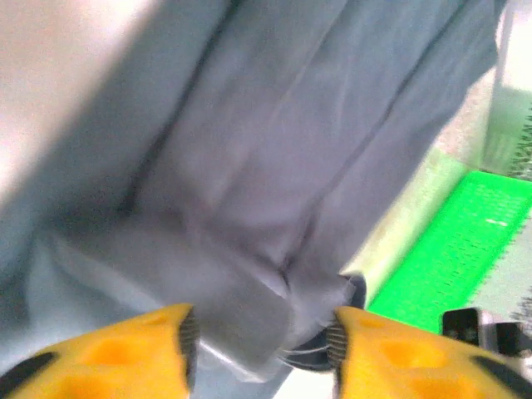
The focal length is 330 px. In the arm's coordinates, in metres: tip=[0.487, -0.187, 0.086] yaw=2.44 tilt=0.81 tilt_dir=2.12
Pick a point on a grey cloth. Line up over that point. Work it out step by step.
Grey cloth: pixel (213, 212)
Spot straight below the gripper: (168, 232)
Offset right in the picture ≈ 0.025 m
Offset up in the picture ≈ -0.008 m (measured parallel to the ground, though from here the point appears above the landing spot)
Picture right, in the arm's axes = (cos(yaw), sin(yaw)) = (cos(2.44), sin(2.44)) = (-0.764, 0.645)
Picture up, in the arm's axes = (-sin(yaw), cos(yaw)) = (-0.645, -0.764)
Move = offset right × picture right + offset up × picture up = 0.025 × (-0.764, 0.645) + (-0.008) × (-0.645, -0.764) = (-0.014, 0.022) m
New position = tip + move = (0.487, -0.187) + (-0.014, 0.022) = (0.473, -0.165) m
Distance to move = √((-0.014)² + 0.022²) = 0.026 m
Lined up already (within 0.02 m)? 0.026 ≥ 0.02, so no
